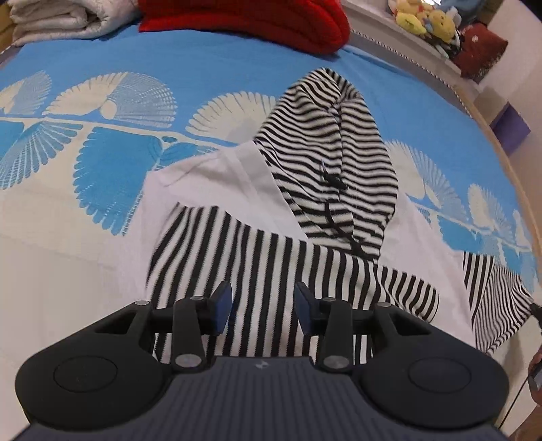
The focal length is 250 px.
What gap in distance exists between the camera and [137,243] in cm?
24.2

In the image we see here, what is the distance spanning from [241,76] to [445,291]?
1.732 ft

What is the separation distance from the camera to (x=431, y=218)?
377 millimetres

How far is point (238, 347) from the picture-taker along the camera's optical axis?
0.726ft

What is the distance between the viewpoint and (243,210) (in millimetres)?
293

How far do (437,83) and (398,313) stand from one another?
128.4cm

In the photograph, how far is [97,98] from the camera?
0.32 m

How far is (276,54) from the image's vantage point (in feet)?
1.67

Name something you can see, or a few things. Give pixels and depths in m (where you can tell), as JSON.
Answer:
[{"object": "folded white quilt", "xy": [57, 20]}, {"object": "small black-and-white striped hooded garment", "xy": [314, 189], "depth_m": 0.325}]

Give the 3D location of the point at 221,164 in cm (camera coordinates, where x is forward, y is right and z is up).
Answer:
(29.2, -5.1, 7.6)

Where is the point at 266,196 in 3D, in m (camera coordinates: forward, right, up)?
(0.303, 0.003, 0.037)

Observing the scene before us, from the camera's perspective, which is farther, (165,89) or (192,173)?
(165,89)

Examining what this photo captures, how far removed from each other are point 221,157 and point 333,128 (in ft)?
0.61

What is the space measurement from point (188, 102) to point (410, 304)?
0.45m

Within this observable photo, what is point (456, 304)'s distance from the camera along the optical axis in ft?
1.01

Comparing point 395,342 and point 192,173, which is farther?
point 192,173

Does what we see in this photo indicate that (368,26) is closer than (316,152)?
No

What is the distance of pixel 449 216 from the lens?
396mm
